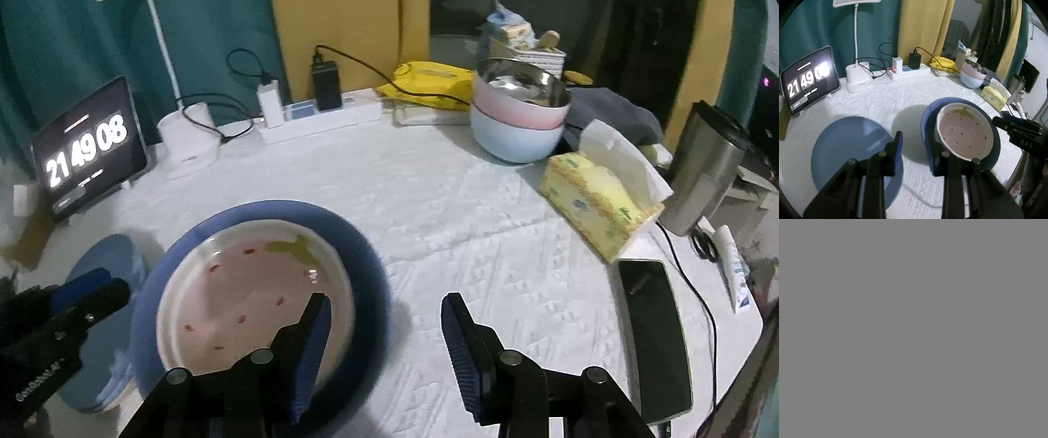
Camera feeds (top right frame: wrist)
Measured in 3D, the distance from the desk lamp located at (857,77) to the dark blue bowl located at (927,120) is 0.30 m.
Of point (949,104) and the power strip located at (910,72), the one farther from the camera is the power strip located at (910,72).
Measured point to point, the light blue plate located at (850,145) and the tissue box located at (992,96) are 0.50 m apart.
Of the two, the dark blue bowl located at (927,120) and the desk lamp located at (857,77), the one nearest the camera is the dark blue bowl.
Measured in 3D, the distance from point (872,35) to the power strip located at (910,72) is 0.22 m.
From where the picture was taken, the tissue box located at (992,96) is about 0.33 m away.
